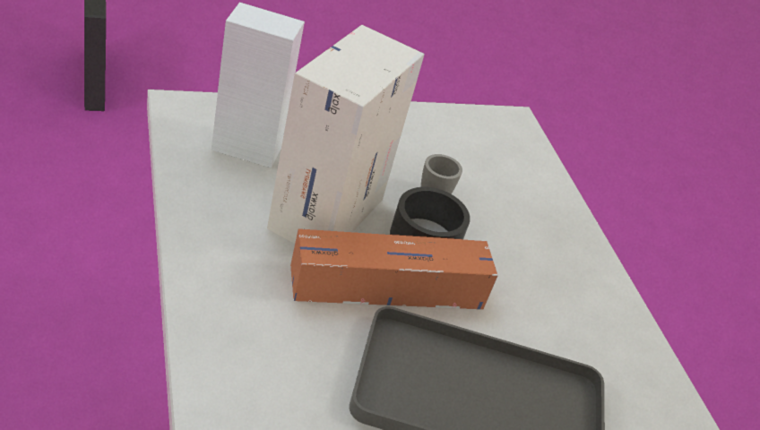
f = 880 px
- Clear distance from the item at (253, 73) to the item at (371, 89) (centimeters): 6.1cm
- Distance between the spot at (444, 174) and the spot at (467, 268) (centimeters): 21.1cm
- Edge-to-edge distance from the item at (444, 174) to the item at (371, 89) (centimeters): 4.8cm
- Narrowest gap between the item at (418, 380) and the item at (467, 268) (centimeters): 1.9cm
